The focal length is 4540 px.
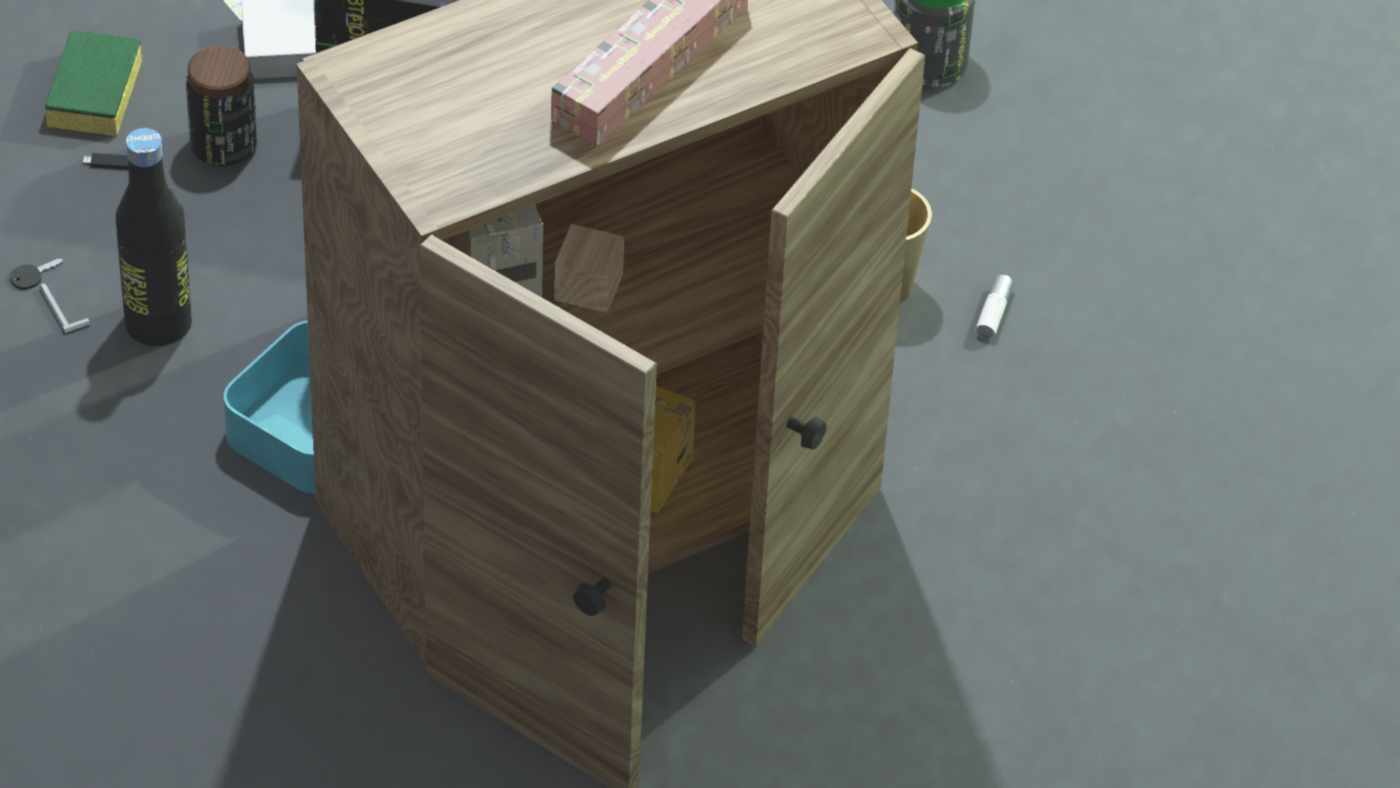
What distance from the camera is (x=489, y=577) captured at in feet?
11.99

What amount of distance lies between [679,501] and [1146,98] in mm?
685

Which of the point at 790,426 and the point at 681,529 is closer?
the point at 790,426

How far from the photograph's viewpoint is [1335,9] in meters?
4.39

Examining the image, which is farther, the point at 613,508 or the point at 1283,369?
the point at 1283,369

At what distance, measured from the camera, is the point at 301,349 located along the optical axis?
13.217 feet

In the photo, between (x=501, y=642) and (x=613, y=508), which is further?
(x=501, y=642)

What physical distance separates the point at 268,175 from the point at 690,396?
476mm

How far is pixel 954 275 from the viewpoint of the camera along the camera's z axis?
13.593 ft

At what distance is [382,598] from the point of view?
3.87m

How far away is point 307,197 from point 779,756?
0.61 metres

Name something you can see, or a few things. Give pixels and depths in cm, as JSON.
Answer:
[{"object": "box", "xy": [277, 35], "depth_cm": 427.3}, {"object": "hex key", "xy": [59, 313], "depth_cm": 406.5}]

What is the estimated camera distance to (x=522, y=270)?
3552mm

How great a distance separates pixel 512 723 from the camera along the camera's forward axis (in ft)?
12.39

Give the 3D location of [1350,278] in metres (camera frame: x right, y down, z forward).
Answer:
(0.596, -0.106, 4.158)

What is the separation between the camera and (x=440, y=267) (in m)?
3.42

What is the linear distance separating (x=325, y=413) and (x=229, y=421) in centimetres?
16.5

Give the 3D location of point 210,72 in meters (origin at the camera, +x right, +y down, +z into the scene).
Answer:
(-0.446, -0.293, 4.133)
